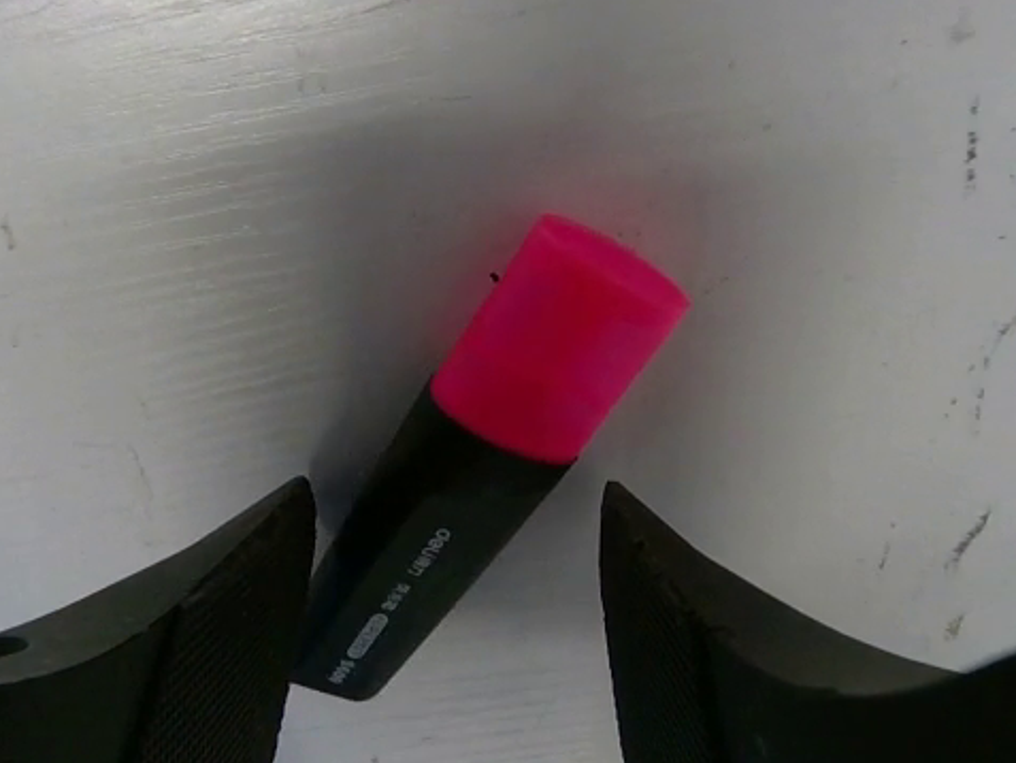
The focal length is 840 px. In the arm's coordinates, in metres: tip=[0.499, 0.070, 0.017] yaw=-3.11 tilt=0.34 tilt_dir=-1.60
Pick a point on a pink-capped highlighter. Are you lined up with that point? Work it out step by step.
Pink-capped highlighter: at (501, 431)
Spot straight below the gripper: (455, 501)
Error right in the image: about 0.008 m
Error up in the image: about 0.024 m
Image right, in the arm's axes = (cos(yaw), sin(yaw)) = (cos(-3.11), sin(-3.11)) = (-1.000, -0.032)
Image up, in the arm's axes = (-sin(yaw), cos(yaw)) = (0.032, -1.000)
Move = error right * image right + error up * image up = 0.008 * (-1.000, -0.032) + 0.024 * (0.032, -1.000) = (-0.007, -0.024) m
Goal = tip + move = (0.499, 0.070) + (-0.007, -0.024) = (0.492, 0.046) m
Length of the move = sqrt((-0.007)^2 + (-0.024)^2) = 0.025 m
Lined up (within 0.02 m)? 0.025 >= 0.02, so no
